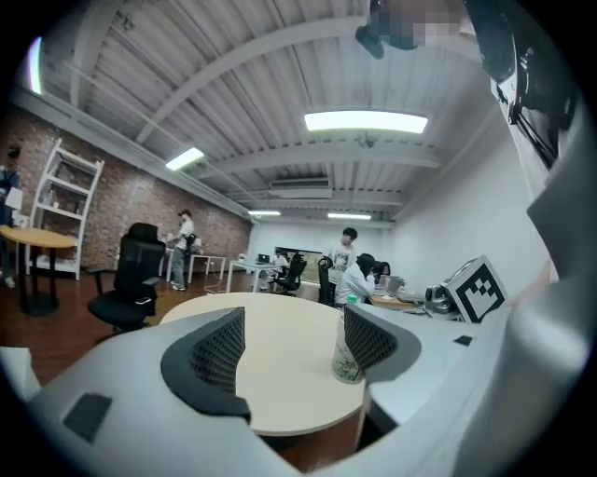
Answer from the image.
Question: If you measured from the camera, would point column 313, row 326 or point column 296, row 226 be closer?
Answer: point column 313, row 326

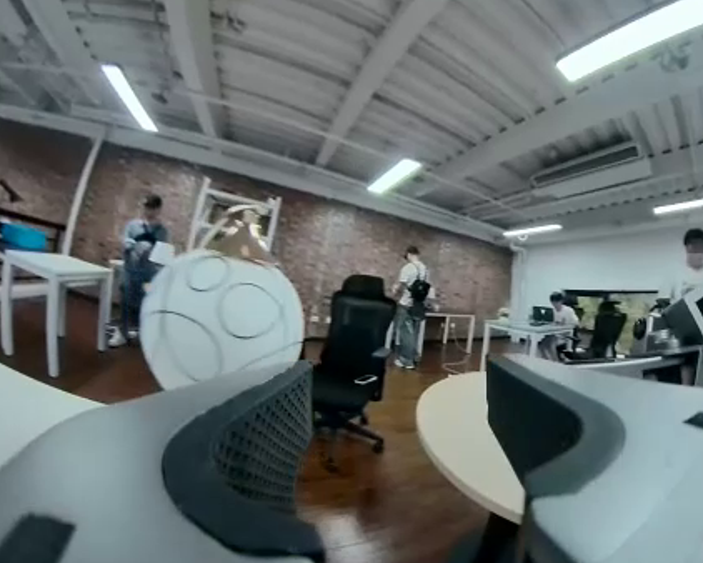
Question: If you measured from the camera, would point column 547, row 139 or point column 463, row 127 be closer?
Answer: point column 547, row 139

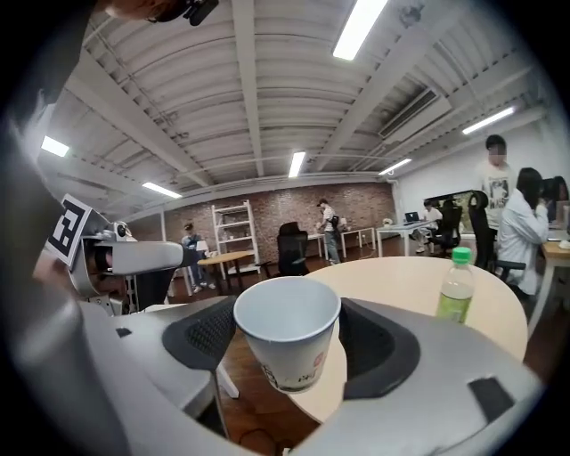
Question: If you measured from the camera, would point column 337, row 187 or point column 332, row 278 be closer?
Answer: point column 332, row 278

